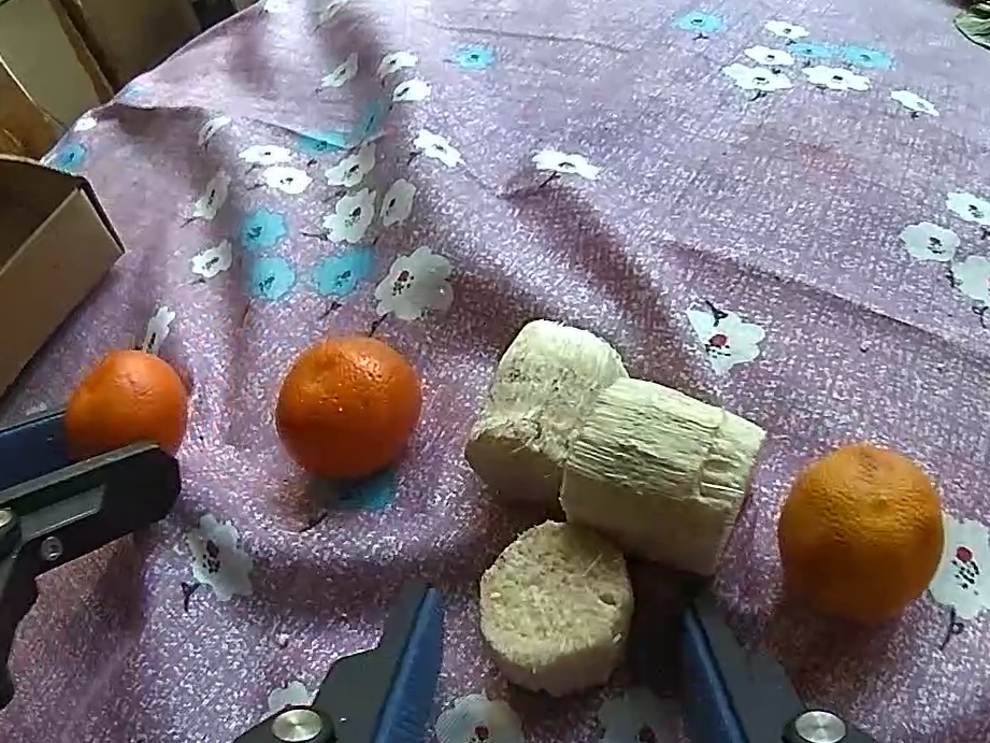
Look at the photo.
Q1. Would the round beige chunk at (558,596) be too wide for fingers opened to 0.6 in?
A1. yes

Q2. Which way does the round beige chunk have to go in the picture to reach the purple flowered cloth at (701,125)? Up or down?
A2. up

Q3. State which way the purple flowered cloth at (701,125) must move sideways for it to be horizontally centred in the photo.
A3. left

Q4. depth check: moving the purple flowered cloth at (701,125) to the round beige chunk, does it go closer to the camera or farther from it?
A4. closer

